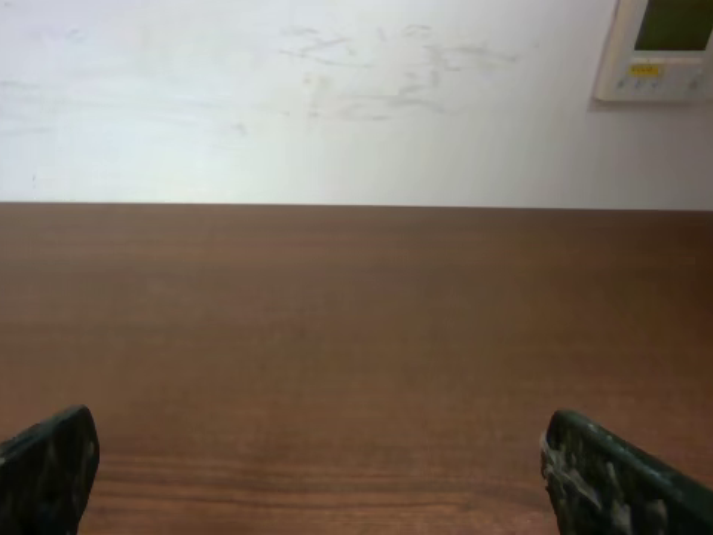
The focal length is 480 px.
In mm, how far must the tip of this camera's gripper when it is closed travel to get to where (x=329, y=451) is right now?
216

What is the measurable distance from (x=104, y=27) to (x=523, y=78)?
470 mm

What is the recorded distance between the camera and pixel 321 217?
1.934ft

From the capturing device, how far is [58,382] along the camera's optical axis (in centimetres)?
32.7

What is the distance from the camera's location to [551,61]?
55.8cm

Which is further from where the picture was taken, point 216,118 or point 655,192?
point 655,192

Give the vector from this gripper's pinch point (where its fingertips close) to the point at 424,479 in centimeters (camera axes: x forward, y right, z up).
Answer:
(18.9, 4.6, -8.9)

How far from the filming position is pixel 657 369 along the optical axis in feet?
1.262

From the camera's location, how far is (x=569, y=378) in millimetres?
369

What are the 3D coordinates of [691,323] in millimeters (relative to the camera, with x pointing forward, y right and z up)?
(442, 292, -49)

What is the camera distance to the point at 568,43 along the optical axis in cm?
55.0

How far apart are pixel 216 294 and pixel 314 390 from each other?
0.149 metres

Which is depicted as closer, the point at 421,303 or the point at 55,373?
the point at 55,373

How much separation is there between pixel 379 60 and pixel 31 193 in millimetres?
463

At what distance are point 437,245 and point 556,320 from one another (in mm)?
155

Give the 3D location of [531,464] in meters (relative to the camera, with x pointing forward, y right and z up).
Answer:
(0.298, 0.104, -0.119)

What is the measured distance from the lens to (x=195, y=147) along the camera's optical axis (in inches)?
22.52

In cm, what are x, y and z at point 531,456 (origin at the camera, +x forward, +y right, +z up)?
(30.4, 10.6, -11.6)

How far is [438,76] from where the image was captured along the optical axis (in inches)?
21.89

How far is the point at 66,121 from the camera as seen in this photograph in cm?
54.3

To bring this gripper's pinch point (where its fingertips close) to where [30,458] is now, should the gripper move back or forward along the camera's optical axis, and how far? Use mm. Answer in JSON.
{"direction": "back", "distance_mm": 20}

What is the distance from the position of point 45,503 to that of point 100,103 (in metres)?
0.568

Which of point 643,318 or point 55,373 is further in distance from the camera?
point 643,318

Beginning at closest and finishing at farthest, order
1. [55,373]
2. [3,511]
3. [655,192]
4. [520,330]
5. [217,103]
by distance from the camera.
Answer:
[3,511] < [55,373] < [520,330] < [217,103] < [655,192]

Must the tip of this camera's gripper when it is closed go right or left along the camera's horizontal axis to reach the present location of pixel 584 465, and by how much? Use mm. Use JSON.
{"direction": "right", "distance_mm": 48}

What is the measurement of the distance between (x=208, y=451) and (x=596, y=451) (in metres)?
0.254

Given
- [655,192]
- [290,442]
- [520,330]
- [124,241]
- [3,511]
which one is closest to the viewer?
[3,511]
